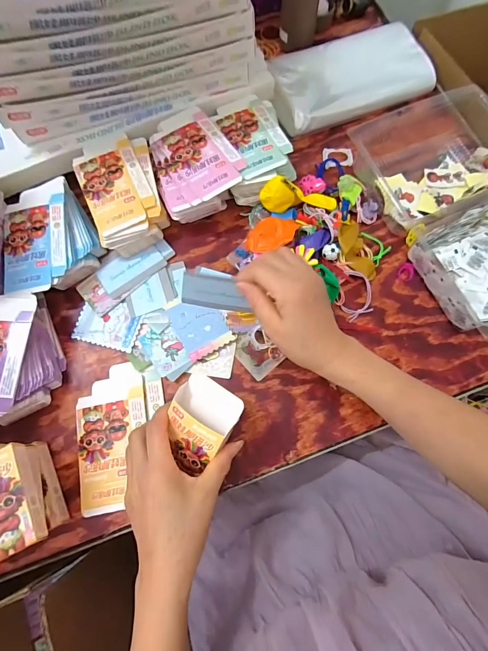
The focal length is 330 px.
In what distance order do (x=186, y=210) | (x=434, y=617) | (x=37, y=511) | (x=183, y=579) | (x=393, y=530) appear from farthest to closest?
(x=186, y=210) → (x=393, y=530) → (x=37, y=511) → (x=183, y=579) → (x=434, y=617)

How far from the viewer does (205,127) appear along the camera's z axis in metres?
0.457

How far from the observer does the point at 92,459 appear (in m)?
0.386

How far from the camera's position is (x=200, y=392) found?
1.126 feet

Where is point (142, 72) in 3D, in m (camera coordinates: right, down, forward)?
(-0.127, -0.319, 0.416)

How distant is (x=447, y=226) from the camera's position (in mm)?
425

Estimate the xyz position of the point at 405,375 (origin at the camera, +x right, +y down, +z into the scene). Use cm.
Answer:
(15.6, 4.8, 32.0)

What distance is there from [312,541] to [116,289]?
38.1 centimetres

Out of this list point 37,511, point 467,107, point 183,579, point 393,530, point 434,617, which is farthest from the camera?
point 467,107

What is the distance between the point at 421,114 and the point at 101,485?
0.682 m

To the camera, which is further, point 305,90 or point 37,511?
point 305,90

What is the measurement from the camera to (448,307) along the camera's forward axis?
0.415m

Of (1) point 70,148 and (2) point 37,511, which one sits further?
(1) point 70,148

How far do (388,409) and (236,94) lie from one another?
19.63 inches

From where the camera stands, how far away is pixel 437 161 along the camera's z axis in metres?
0.497

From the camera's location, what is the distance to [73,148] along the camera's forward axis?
467 mm

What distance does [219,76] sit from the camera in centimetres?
46.1

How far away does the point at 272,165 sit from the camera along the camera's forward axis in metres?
0.442

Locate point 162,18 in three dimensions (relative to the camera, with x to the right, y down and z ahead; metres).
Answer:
(-0.092, -0.347, 0.373)

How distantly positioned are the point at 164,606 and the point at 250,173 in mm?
468

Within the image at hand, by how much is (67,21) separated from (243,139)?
225 mm

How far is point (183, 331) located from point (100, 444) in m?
0.166

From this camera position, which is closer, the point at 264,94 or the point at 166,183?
the point at 166,183
